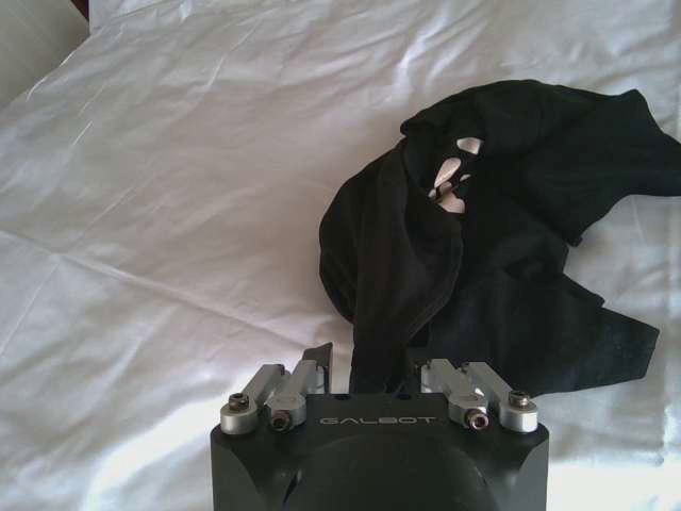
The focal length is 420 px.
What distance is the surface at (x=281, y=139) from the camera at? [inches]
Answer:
21.5 inches
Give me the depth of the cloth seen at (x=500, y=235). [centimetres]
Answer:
32.9 centimetres
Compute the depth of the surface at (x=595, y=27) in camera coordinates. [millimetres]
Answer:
467 millimetres
